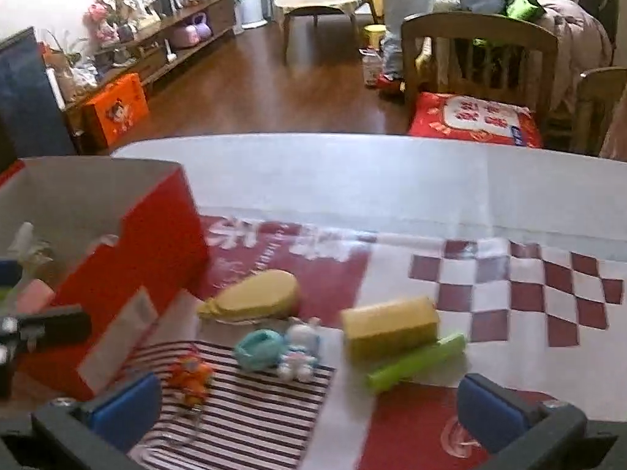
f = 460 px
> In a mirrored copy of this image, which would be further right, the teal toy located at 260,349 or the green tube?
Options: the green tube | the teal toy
the teal toy
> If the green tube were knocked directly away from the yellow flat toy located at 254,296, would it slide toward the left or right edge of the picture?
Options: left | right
right
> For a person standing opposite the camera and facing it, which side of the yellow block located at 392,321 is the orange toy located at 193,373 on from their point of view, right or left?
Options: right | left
right
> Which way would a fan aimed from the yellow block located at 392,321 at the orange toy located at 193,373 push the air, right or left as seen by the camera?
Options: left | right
left
